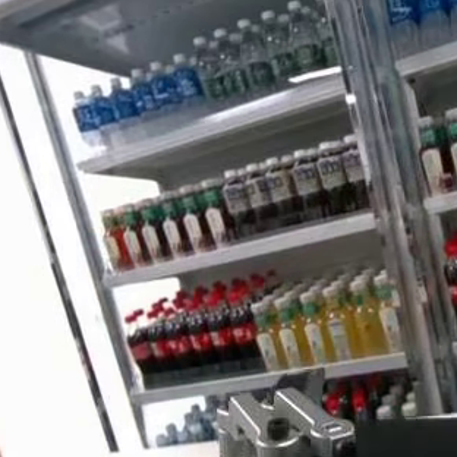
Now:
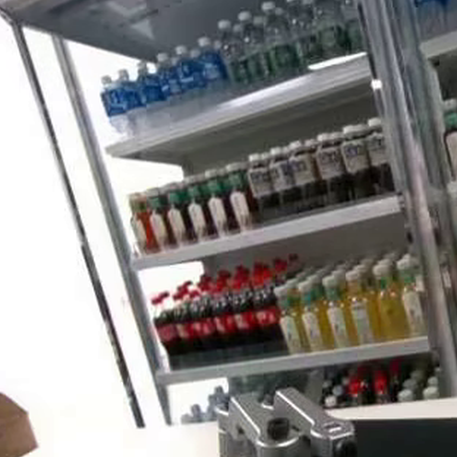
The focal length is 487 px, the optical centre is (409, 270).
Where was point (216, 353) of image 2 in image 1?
[191, 371]
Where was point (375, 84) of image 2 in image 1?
[350, 101]
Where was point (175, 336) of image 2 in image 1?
[149, 354]
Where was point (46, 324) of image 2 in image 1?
[16, 342]
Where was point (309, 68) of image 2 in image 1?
[286, 84]
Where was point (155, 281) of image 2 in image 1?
[130, 299]
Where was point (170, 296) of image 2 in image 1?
[145, 314]
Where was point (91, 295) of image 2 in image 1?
[62, 316]
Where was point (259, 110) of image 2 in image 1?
[235, 126]
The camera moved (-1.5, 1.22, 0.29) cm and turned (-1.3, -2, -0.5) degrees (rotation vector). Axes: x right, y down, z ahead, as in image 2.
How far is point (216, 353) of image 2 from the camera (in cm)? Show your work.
In image 1: (191, 371)
Lens distortion: small
Corrected for the turn = (191, 371) rotated by (1.3, 2, 0.5) degrees = (211, 356)
Shift in x = 211 - 216 = -5 px, too small to triangulate
Estimated depth: about 142.6 cm
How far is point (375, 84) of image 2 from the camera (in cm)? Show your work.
In image 1: (350, 101)
Lens distortion: small
Corrected for the turn = (350, 101) rotated by (1.3, 2, 0.5) degrees = (368, 89)
Shift in x = 368 - 375 = -7 px, too small to triangulate
Estimated depth: about 105.5 cm
